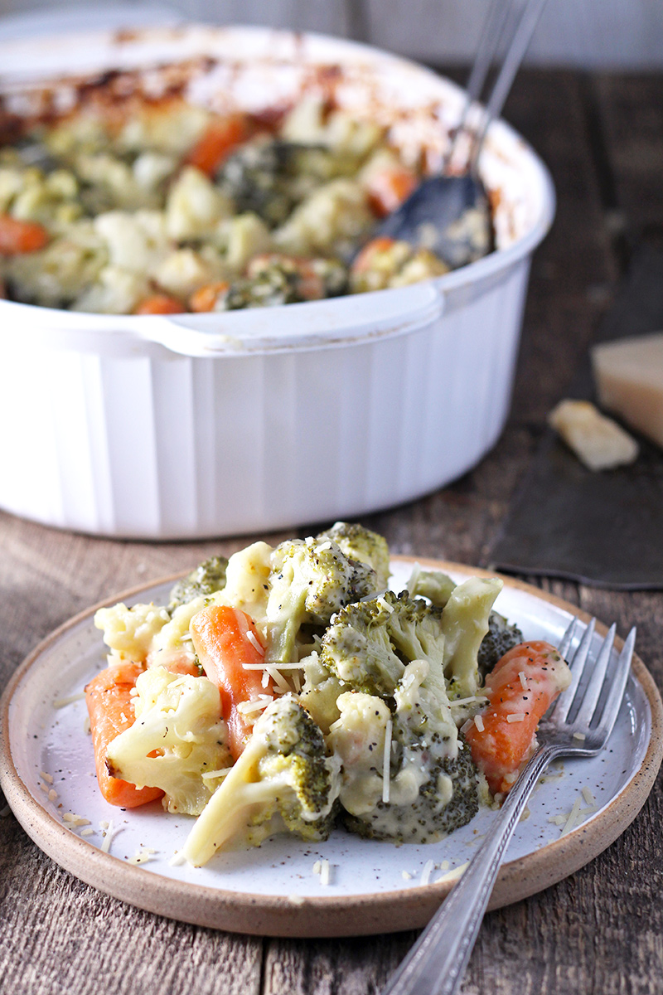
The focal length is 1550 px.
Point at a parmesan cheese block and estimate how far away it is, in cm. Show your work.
Location: (592, 434)
Opposite edges: (554, 408), (632, 462)
Size in pixels = √((632 - 554)² + (462 - 408)²) = 95 px
Actual size ≈ 4.6 cm
Distance from the camera = focal length × actual size / size in pixels = 1550 × 4.6 / 95 = 75.1 cm
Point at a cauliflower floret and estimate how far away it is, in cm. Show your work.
Location: (173, 740)
Opposite edges: (168, 671), (177, 811)
Size in pixels = √((177 - 168)² + (811 - 671)²) = 140 px
Actual size ≈ 4.2 cm
Distance from the camera = focal length × actual size / size in pixels = 1550 × 4.2 / 140 = 46.5 cm
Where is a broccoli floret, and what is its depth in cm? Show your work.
Location: (273, 786)
Opposite edges: (197, 866), (320, 732)
Size in pixels = √((320 - 197)² + (866 - 732)²) = 182 px
Actual size ≈ 5.2 cm
Distance from the camera = focal length × actual size / size in pixels = 1550 × 5.2 / 182 = 44.3 cm
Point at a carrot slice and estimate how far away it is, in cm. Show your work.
Location: (515, 711)
Opposite edges: (489, 786), (544, 643)
Size in pixels = √((544 - 489)² + (786 - 643)²) = 153 px
Actual size ≈ 4.8 cm
Distance from the camera = focal length × actual size / size in pixels = 1550 × 4.8 / 153 = 48.6 cm
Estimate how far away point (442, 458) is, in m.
0.70
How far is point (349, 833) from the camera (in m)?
0.47
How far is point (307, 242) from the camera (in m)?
0.78
